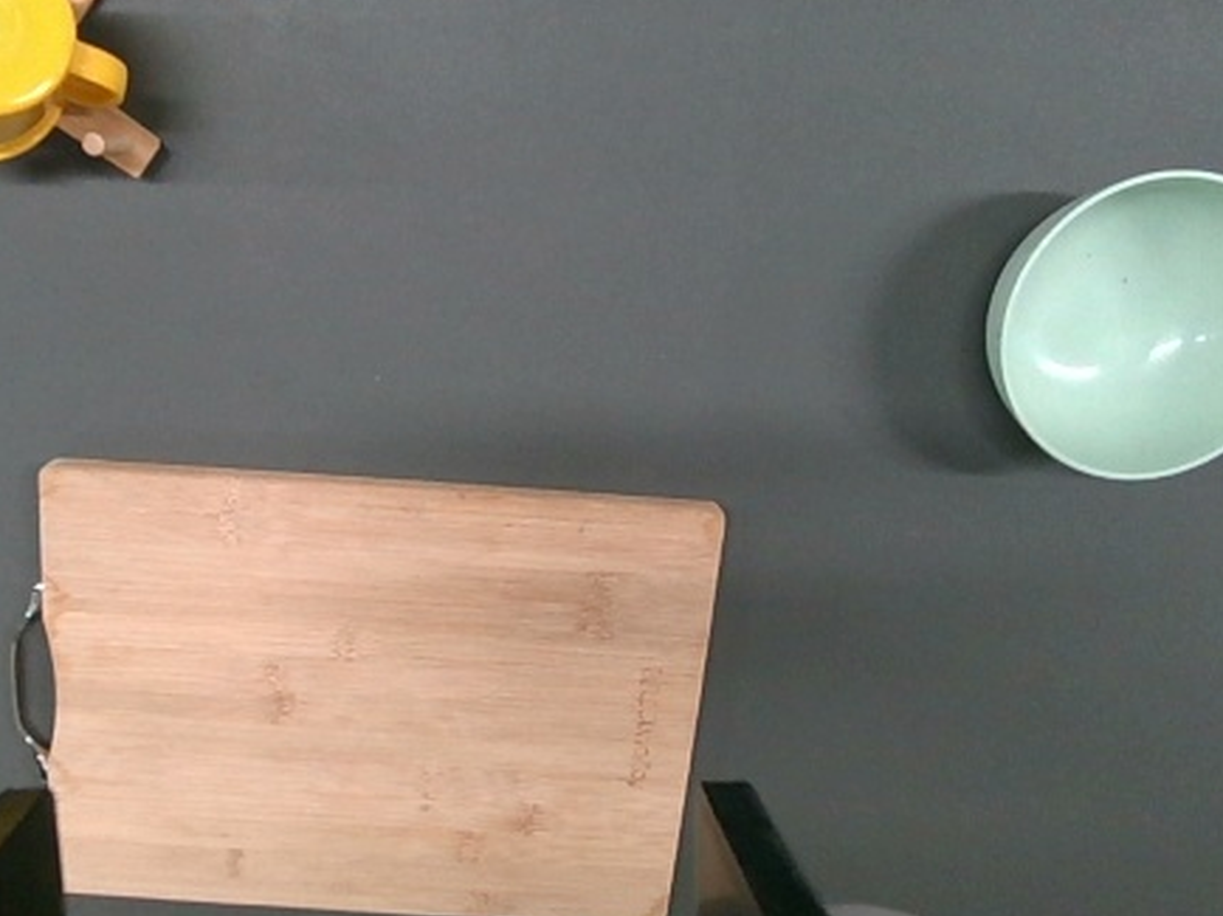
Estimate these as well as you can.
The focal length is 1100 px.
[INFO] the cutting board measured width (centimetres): 32.5
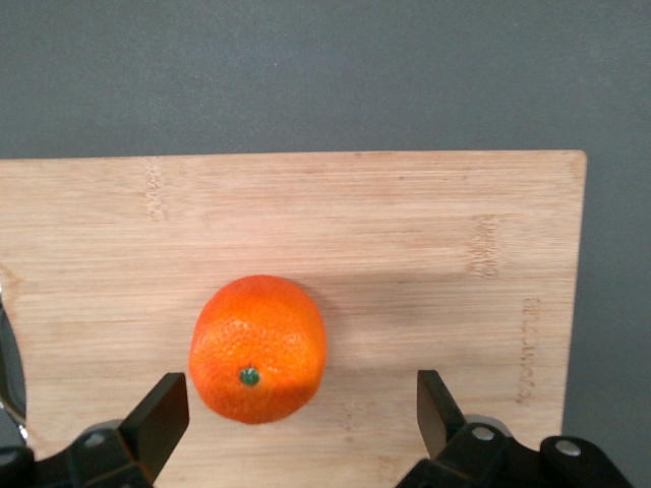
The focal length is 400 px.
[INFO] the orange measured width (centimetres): 6.3
